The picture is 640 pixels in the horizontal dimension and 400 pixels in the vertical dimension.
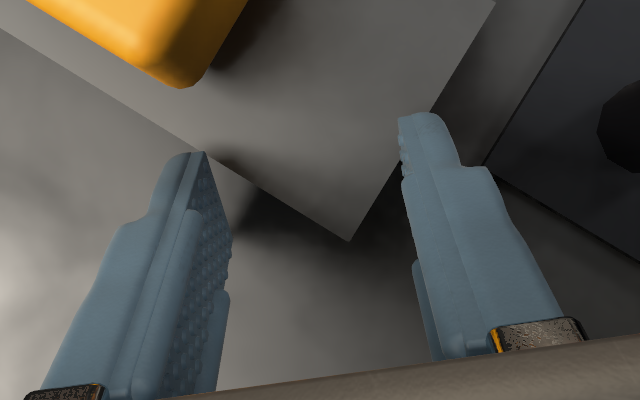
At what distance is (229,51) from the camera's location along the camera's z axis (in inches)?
6.04

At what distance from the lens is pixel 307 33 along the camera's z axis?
15.2cm

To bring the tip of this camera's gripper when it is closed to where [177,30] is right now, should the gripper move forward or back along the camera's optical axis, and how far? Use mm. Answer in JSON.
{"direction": "back", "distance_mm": 37}

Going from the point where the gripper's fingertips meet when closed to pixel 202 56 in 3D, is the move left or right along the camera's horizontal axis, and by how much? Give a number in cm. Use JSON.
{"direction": "left", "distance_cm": 2.4}

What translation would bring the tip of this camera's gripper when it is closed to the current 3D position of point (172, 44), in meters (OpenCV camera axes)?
(-0.026, -0.026, -0.037)

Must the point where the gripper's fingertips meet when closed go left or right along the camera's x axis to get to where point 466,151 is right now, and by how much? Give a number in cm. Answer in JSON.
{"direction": "right", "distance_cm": 4.3}

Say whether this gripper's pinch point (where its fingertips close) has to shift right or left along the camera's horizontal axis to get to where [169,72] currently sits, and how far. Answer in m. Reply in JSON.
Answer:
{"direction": "left", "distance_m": 0.029}

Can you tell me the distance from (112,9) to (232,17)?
32 mm

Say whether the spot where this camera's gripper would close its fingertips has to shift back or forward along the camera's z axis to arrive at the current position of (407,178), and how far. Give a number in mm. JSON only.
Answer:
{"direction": "back", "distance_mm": 33}

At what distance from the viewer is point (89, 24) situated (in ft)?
0.374

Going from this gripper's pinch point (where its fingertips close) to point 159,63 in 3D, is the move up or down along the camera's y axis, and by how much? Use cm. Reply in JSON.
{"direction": "up", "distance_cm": 2.2}

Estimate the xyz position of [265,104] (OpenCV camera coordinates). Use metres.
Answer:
(-0.014, -0.024, 0.153)

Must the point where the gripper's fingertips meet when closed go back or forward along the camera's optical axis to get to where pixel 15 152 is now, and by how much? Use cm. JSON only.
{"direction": "forward", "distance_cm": 1.9}

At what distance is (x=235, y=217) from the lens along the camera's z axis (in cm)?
16.9

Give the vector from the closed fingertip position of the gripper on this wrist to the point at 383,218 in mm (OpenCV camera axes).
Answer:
(20, 10, 12)

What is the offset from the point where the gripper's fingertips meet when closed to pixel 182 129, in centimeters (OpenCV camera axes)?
(-3.3, -1.3, 0.1)

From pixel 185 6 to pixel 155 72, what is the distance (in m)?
0.016

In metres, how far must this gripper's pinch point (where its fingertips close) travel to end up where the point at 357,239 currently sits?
0.024

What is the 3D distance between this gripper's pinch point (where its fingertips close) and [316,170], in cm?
0.3

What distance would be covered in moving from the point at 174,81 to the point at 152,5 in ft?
0.077
